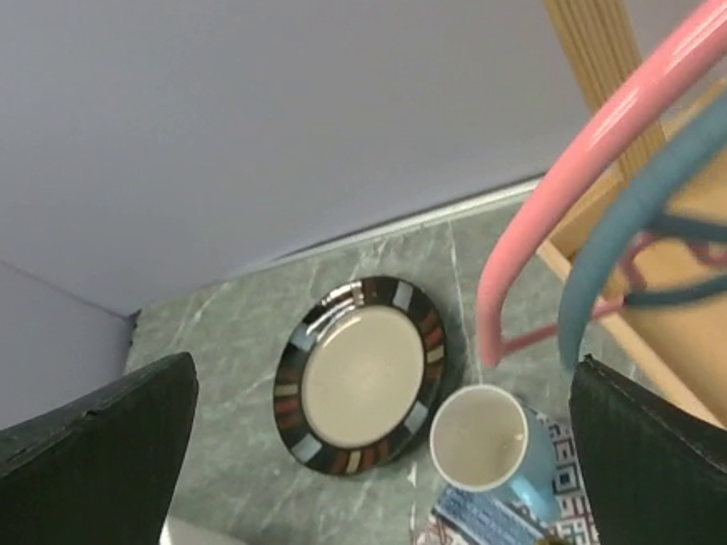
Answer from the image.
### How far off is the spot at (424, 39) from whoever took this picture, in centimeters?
The spot at (424, 39) sits about 56.3 cm away.

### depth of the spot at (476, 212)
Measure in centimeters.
Estimated at 73.9 cm.

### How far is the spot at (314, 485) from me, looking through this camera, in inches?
The spot at (314, 485) sits about 27.4 in away.

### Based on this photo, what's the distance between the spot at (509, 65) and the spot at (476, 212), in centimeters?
About 19.5 cm, straight-line.

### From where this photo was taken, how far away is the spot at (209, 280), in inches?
I'd estimate 37.6 in.

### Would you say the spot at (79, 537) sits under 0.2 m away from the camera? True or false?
True.

